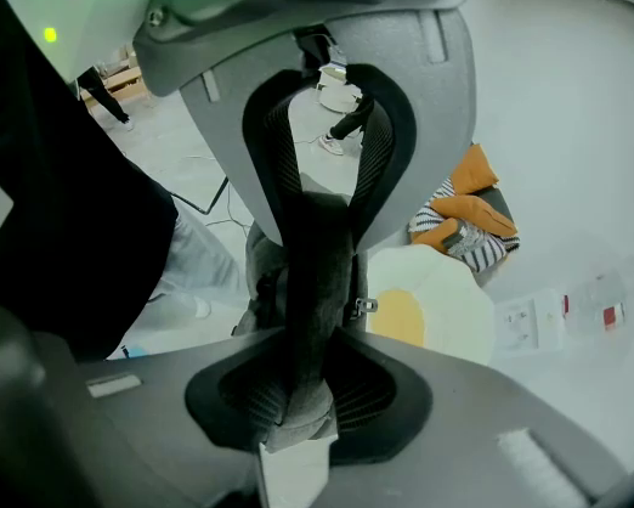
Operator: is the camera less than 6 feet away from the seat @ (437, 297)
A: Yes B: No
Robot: A
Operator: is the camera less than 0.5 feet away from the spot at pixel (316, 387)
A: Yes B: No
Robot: A
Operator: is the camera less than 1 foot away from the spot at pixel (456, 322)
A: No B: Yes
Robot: A
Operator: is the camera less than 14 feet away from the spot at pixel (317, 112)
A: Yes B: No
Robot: A
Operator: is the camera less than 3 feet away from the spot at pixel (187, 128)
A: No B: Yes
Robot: A
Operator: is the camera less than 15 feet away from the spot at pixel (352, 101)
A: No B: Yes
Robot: B
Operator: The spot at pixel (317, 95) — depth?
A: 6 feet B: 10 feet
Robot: A
